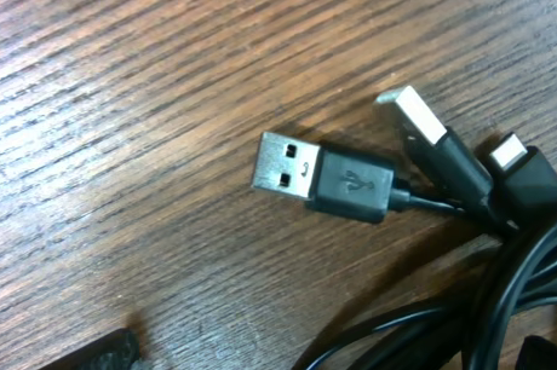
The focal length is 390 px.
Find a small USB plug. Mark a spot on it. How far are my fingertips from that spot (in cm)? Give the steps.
Where the fingertips would meet: at (329, 352), depth ≈ 9.5 cm
Small USB plug: at (342, 178), depth ≈ 8.4 cm
Ahead = object depth - fingertip depth = 8.4 - 9.5 = -1.1 cm
Right of the fingertips ≈ 0.3 cm
Down from the fingertips ≈ -4.1 cm
Straight-line distance = √(ahead² + right² + down²) = √((-1.1)² + 0.3² + (-4.1)²) = 4.3 cm
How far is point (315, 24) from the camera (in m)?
0.082
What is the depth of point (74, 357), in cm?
7.5
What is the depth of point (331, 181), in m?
0.084
